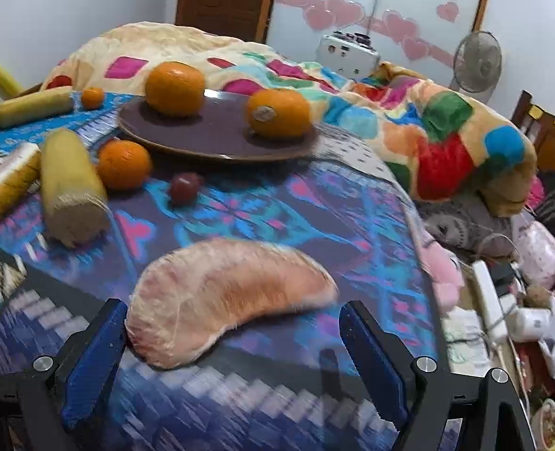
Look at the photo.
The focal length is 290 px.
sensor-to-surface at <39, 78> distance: 0.999 meters
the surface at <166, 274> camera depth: 0.109 meters
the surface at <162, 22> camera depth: 2.103 meters
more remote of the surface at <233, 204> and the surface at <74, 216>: the surface at <233, 204>
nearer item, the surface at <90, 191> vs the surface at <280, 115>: the surface at <90, 191>
